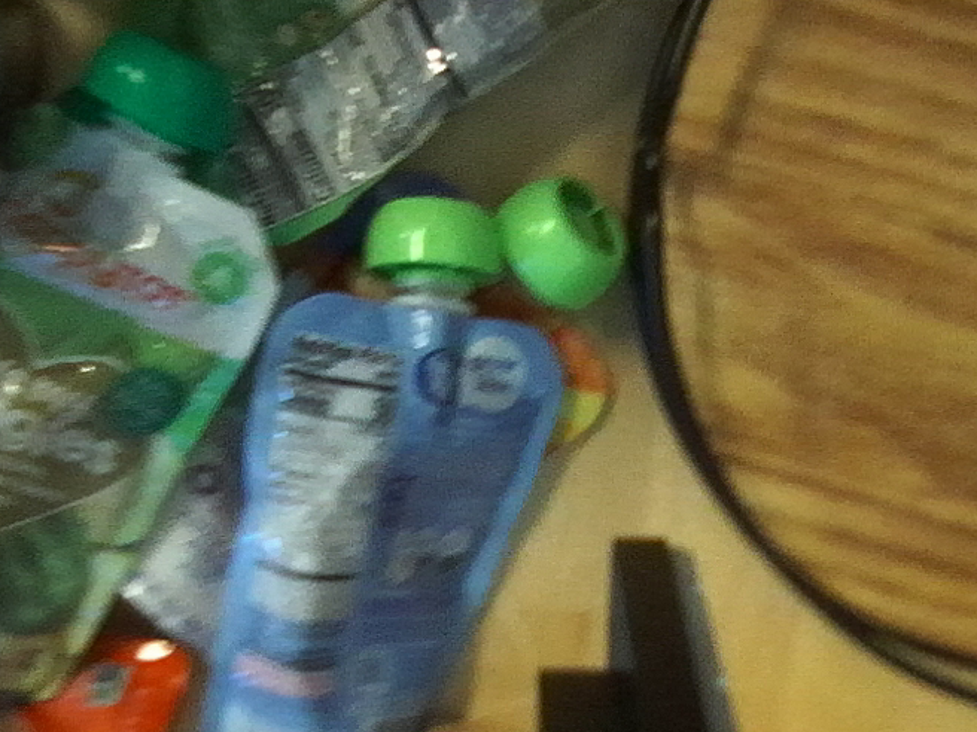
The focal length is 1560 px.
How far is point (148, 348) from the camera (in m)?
0.367
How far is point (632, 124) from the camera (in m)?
0.389
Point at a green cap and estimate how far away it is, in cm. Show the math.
Location: (434, 237)
Edge pixels: (369, 233), (499, 246)
Apparent size = sqrt((499 - 369)^2 + (246 - 233)^2) = 131 px
Actual size: about 3.1 cm
Depth = focal length * actual size / apparent size = 1560 * 3.1 / 131 = 36.9 cm
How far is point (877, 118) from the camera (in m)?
0.379
